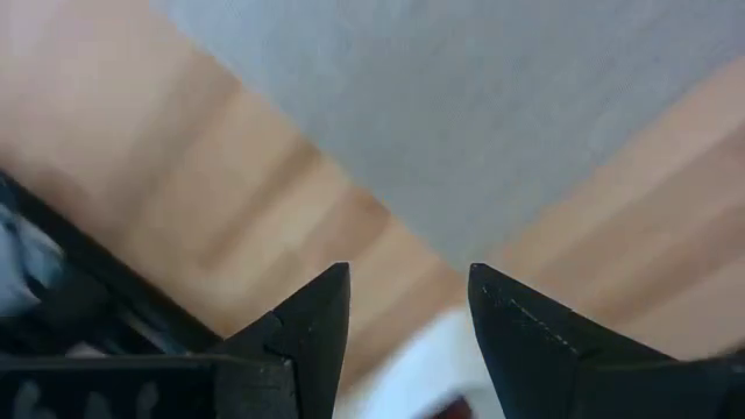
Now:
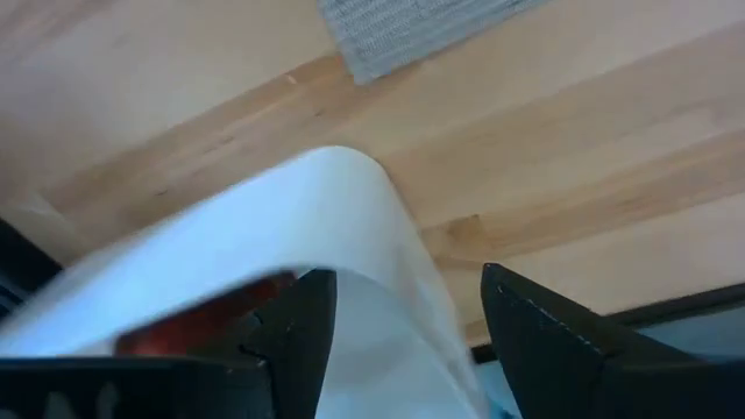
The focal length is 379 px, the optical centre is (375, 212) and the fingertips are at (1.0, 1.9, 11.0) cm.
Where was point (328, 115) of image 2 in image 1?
[448, 290]
